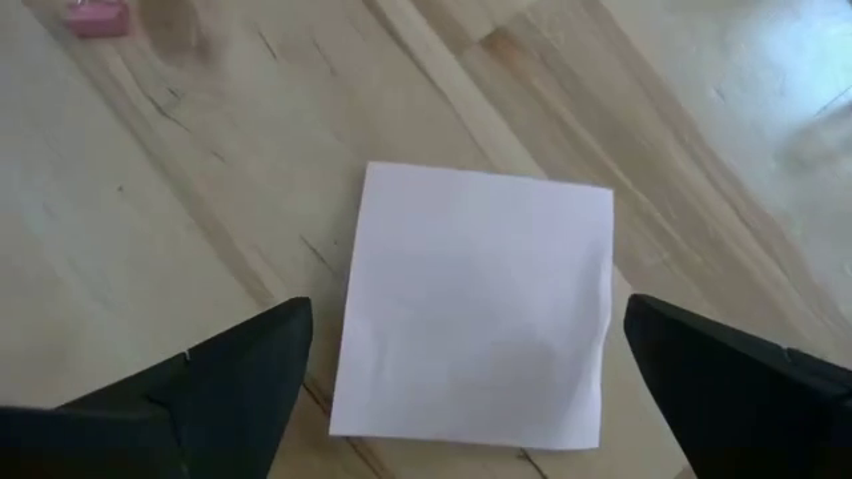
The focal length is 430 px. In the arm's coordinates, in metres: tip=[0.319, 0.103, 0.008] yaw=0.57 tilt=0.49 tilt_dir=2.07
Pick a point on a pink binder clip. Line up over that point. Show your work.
Pink binder clip: at (101, 25)
Spot straight below the gripper: (471, 312)
Error right in the picture ~ -0.110 m
Error up in the picture ~ 0.085 m
Picture right, in the arm's axes = (cos(yaw), sin(yaw)) = (cos(0.57), sin(0.57)) = (0.842, 0.540)
Picture up, in the arm's axes = (-sin(yaw), cos(yaw)) = (-0.540, 0.842)
Move = error right * picture right + error up * picture up = -0.110 * (0.842, 0.540) + 0.085 * (-0.540, 0.842) = (-0.139, 0.012) m
Goal = tip + move = (0.319, 0.103) + (-0.139, 0.012) = (0.180, 0.115) m
Distance to move = sqrt((-0.139)**2 + 0.012**2) = 0.140 m
Lined up before the move (within 0.02 m)? 0.140 >= 0.02, so no
